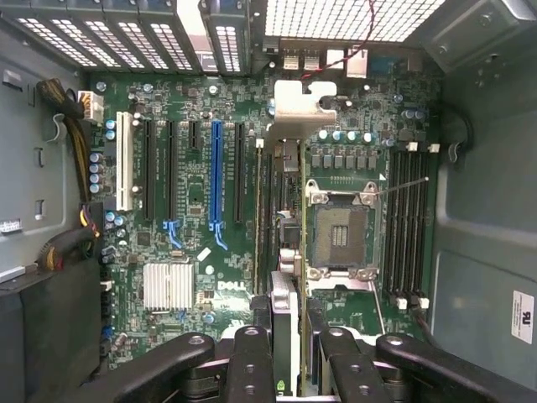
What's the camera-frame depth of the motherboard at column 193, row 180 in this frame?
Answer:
30.2 cm.
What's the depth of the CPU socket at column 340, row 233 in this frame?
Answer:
30.9 cm.
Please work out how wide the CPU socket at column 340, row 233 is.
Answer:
4.8 cm.
